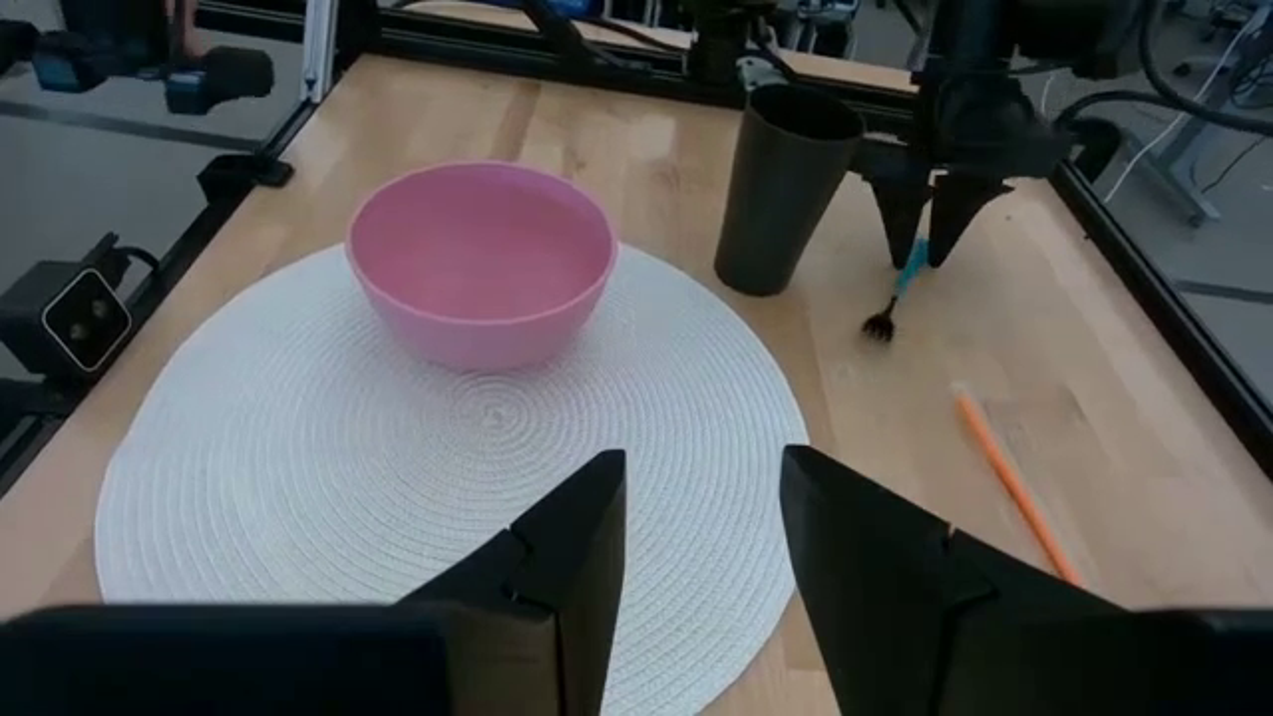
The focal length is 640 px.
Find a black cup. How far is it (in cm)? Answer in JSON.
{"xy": [806, 120], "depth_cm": 43.3}
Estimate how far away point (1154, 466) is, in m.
0.413
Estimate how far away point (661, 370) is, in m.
0.403
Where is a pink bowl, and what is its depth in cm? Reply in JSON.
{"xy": [484, 245], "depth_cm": 42.5}
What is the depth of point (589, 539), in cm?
7.0
